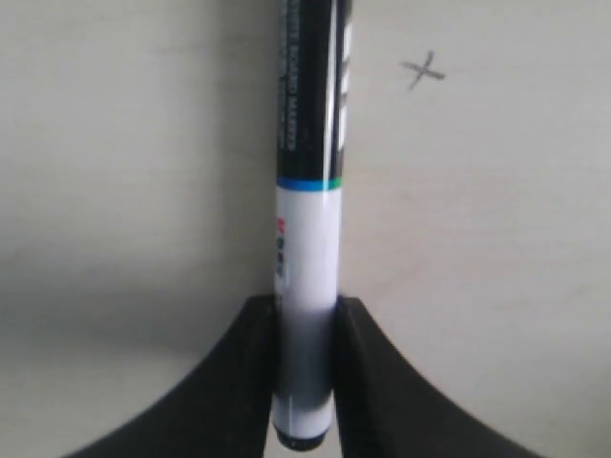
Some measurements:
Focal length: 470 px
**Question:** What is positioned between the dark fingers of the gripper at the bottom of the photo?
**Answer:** A black and white marker

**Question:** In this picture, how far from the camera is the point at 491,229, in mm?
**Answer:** approximately 115 millimeters

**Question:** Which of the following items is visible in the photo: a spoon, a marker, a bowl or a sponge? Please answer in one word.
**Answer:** Marker

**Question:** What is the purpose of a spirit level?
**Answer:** Checking whether a surface is level

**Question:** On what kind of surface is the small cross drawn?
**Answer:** A pale, flat surface

